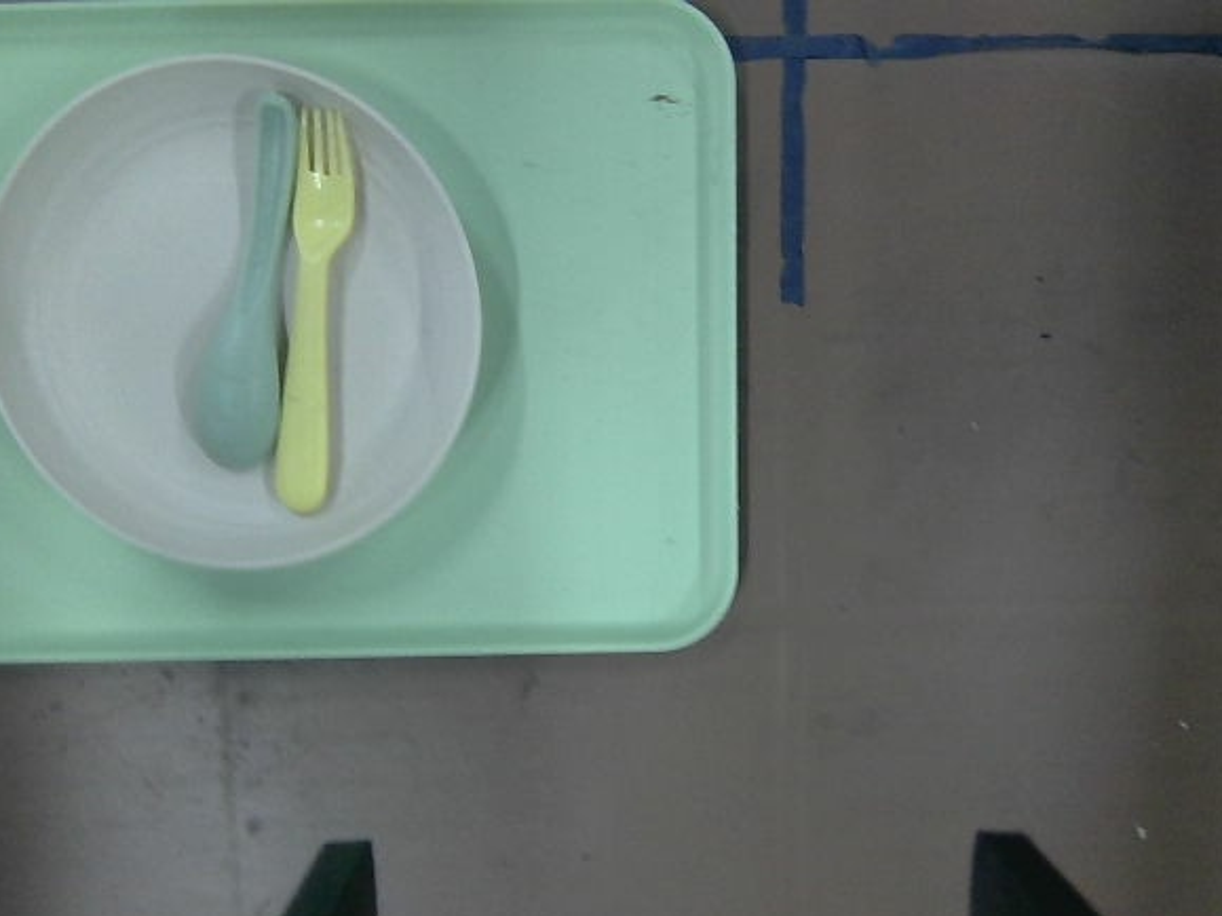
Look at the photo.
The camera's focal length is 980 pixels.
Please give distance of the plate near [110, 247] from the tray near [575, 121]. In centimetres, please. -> ~19.8 centimetres
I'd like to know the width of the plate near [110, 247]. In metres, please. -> ~0.199 metres
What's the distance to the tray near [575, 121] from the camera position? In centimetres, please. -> ~40.5 centimetres
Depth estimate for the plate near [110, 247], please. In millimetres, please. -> ~402 millimetres
